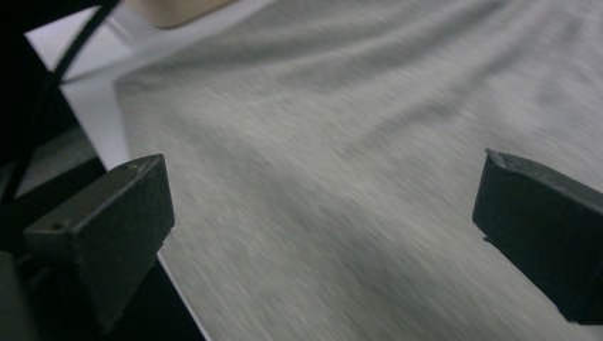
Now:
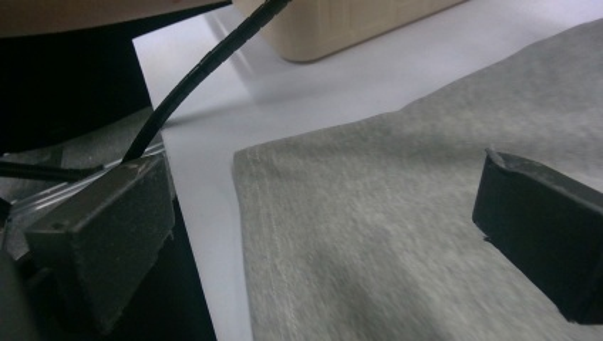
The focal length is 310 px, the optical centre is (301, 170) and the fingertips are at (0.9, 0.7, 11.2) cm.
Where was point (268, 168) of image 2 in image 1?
[139, 85]
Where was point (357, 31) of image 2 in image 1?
[208, 1]
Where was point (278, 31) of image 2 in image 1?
[145, 5]
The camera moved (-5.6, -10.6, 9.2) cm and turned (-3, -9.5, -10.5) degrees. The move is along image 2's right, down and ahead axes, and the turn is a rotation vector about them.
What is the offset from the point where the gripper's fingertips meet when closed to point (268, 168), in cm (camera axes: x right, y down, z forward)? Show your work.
Same point in image 1: (139, 85)
Lens distortion: small
With the camera's turn undone = (139, 85) rotated by (3, 9.5, 10.5) degrees = (216, 51)
Disparity in y = 51 - 168 = -117 px
Pixels from centre = 51 - 170 = -119 px
Depth = (focal length * move down - pixels from centre * move ahead) / disparity = (310 * (-10.6) - (-119) * 9.2) / (-117) = (-3286 - (-1094.8)) / (-117) = -2191.2 / (-117) = 18.7 cm
Right of the camera = (x - centre x) * depth / focal length = (268 - 301) * 18.7 / 310 = -2.0 cm
Down from the camera = (y - centre y) * depth / focal length = (168 - 170) * 18.7 / 310 = -0.1 cm
Offset = (right, down, depth) - fingertips = (-2.0, -0.1, 18.7) - (0.9, 0.7, 11.2) = (-2.9, -0.8, 7.5) cm
Between the fingers? no
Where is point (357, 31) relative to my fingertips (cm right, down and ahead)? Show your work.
Same point in image 1: (208, 1)
Lens distortion: small
With the camera's turn undone = (208, 1) rotated by (3, 9.5, 10.5) degrees = (293, -25)
Disparity in x = 293 - 357 = -64 px
Pixels from centre = 293 - 301 = -8 px
Depth = (focal length * move right - pixels from centre * move ahead) / disparity = (310 * (-5.6) - (-8) * 9.2) / (-64) = (-1736 - (-73.6)) / (-64) = -1662.4 / (-64) = 26.0 cm
Right of the camera = (x - centre x) * depth / focal length = (357 - 301) * 26.0 / 310 = 4.7 cm
Down from the camera = (y - centre y) * depth / focal length = (31 - 170) * 26.0 / 310 = -11.7 cm
Offset = (right, down, depth) - fingertips = (4.7, -11.7, 26.0) - (0.9, 0.7, 11.2) = (3.8, -12.4, 14.8) cm
Between the fingers? no
